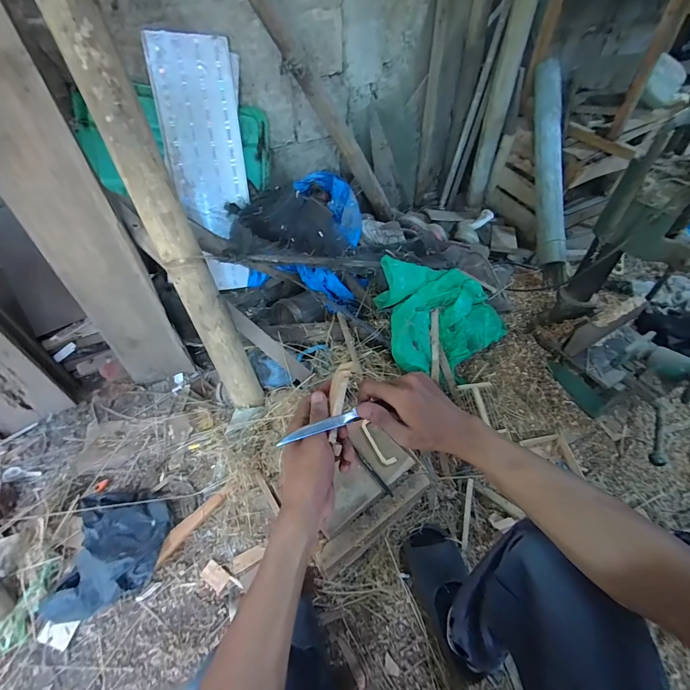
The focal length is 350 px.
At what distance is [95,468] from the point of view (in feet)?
2.88

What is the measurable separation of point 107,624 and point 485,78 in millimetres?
1890

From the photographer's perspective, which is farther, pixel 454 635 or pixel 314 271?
pixel 314 271

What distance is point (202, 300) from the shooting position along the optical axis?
2.557ft

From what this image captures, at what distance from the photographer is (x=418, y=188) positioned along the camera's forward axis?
5.232ft

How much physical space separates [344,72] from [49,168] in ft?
3.21

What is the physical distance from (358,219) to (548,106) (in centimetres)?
74.6

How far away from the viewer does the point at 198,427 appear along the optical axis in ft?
3.12

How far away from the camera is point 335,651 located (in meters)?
0.68

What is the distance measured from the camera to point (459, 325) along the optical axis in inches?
37.75

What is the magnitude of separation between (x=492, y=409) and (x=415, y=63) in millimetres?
1227

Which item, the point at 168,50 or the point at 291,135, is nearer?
the point at 168,50

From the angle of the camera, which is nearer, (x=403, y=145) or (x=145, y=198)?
(x=145, y=198)

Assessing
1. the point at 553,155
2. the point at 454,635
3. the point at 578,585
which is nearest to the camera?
the point at 578,585

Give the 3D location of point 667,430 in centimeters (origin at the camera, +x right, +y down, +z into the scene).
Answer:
(83.5, 22.2, 91.4)

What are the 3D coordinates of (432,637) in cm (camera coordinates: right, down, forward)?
(16.6, 55.7, 67.2)

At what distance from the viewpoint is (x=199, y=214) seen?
3.499 ft

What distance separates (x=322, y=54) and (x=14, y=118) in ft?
3.02

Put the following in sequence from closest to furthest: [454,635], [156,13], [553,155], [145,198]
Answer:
[454,635]
[145,198]
[156,13]
[553,155]

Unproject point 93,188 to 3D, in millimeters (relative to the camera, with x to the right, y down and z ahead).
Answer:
(-522, -324, 733)

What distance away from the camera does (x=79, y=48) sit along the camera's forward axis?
550mm

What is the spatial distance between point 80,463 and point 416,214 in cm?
148.2

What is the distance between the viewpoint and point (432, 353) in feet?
3.14
